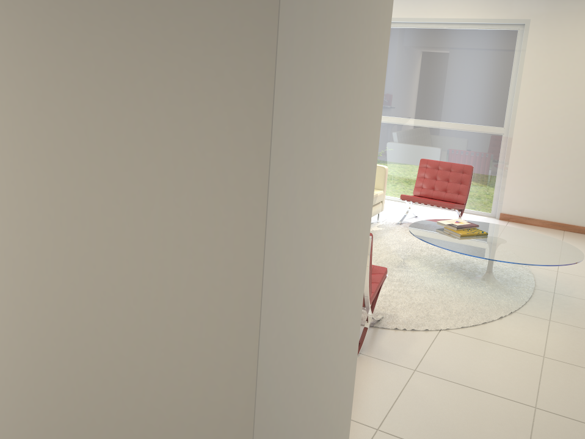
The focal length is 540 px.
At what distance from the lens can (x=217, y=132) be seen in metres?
1.39

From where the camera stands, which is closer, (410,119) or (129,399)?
(129,399)

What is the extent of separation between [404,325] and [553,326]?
3.93 feet

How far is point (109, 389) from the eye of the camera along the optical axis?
1.78 m

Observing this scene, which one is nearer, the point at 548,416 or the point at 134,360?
the point at 134,360

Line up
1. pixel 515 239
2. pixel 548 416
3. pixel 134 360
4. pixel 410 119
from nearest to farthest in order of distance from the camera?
pixel 134 360 → pixel 548 416 → pixel 515 239 → pixel 410 119

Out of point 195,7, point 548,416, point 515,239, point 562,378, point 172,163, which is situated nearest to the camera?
point 195,7

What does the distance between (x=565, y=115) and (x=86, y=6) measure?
22.5ft

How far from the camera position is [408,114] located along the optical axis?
799 centimetres

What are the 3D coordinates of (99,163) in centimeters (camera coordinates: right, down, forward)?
(-58, -17, 161)

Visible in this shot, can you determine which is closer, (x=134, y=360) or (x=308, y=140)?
(x=308, y=140)

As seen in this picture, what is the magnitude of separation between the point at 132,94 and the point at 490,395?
273 centimetres

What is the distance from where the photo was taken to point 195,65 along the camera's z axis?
1383mm

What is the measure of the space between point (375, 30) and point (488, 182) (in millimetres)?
6348

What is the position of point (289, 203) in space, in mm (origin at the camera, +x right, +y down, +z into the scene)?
(-7, -45, 1467)

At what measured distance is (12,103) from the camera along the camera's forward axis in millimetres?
1751

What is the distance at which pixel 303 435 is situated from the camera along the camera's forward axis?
1.87 m

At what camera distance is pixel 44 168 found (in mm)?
1734

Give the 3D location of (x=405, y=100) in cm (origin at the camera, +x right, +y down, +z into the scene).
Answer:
(169, -177, 796)

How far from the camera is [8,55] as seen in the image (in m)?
1.72

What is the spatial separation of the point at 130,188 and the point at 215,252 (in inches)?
13.3

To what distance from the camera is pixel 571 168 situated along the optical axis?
7052mm

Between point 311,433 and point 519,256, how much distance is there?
3.23 meters
